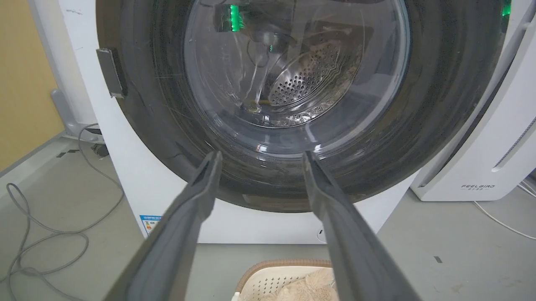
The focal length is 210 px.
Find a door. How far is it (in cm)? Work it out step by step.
Position in the image: (440, 105)
Opposite edges: (119, 106), (475, 106)
Size in pixels = 475 - 119 = 356 px
Real size ~ 48.8 cm
Distance = focal length * real size / size in pixels = 210 * 48.8 / 356 = 28.8 cm
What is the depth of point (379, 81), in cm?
32.3
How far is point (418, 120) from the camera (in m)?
0.296
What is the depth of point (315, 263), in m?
0.395
